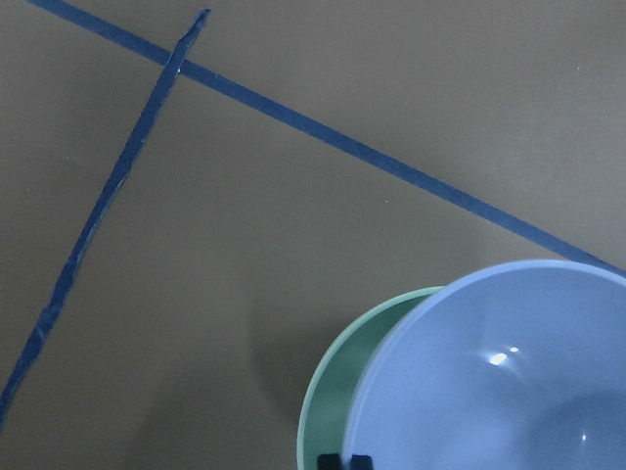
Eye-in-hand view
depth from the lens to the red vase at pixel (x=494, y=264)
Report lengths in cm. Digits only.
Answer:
Red vase not found.
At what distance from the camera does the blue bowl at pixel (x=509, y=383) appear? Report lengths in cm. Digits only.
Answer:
20.7
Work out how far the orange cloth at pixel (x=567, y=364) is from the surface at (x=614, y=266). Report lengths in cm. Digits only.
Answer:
Not found.
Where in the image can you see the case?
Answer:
Case not found.
